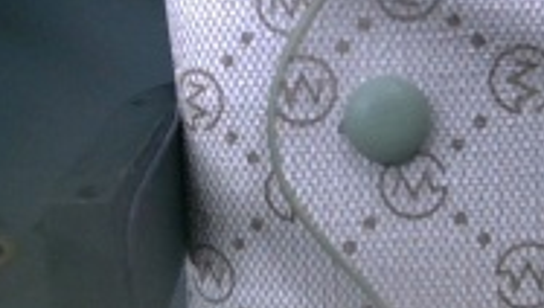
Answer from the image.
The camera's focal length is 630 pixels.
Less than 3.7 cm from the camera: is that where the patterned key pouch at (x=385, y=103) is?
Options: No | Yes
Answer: No
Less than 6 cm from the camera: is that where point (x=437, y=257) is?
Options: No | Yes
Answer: No
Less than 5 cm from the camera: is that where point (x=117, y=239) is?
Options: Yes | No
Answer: No
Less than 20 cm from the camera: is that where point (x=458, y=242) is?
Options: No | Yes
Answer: Yes
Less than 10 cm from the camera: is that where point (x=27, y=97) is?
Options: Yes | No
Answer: No
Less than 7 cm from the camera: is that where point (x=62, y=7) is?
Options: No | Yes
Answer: No
